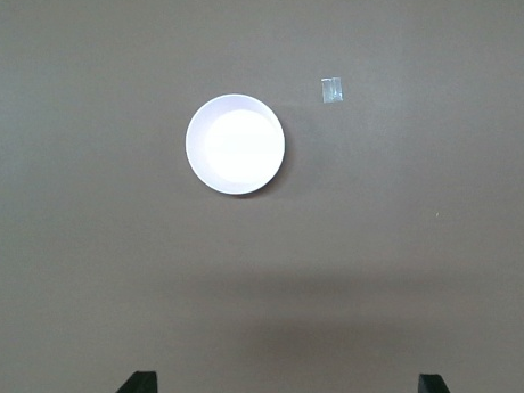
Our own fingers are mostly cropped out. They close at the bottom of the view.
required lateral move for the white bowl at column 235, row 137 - Left.
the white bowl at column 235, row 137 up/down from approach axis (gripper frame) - Up: 0.126 meters.
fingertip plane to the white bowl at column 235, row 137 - 0.410 meters.
